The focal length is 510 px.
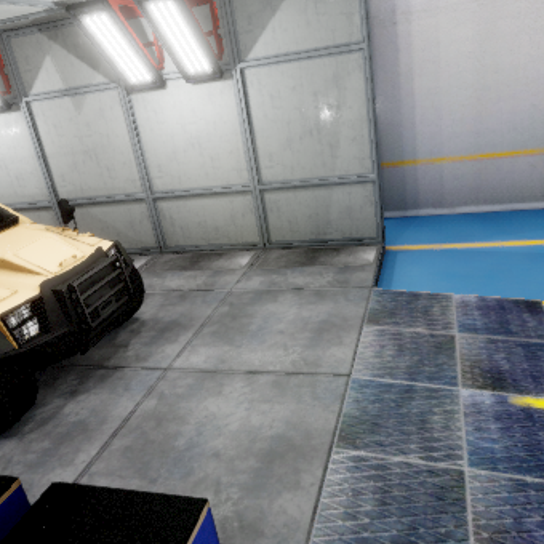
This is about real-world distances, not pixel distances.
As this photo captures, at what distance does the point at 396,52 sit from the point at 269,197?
11.1 feet

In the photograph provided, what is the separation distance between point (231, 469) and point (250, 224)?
5.26 meters

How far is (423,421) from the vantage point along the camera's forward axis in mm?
4301

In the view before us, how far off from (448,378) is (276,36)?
5.38 m

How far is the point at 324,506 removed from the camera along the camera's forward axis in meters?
3.58

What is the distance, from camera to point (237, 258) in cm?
850

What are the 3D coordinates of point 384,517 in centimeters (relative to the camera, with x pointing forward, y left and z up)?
(346, -77, -166)

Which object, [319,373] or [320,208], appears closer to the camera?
[319,373]

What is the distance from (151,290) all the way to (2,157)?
14.4 feet

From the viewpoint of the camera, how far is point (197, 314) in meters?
6.75

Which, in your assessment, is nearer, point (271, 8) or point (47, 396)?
point (47, 396)

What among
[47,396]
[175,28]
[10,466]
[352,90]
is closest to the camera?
[10,466]

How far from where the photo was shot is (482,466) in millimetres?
3812

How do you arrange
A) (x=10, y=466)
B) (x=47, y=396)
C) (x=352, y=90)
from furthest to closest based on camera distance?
(x=352, y=90), (x=47, y=396), (x=10, y=466)

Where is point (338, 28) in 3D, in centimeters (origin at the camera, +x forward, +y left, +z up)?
(713, -94, 342)

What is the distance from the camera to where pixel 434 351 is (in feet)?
17.2

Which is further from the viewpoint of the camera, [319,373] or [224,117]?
[224,117]

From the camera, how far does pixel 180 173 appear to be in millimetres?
8724

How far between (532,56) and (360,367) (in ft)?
21.1

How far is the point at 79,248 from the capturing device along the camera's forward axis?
573 cm

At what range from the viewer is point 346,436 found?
420 centimetres

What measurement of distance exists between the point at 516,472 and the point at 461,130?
22.2 ft

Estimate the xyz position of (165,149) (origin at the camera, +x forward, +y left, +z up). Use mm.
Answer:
(8616, 1777, 2060)
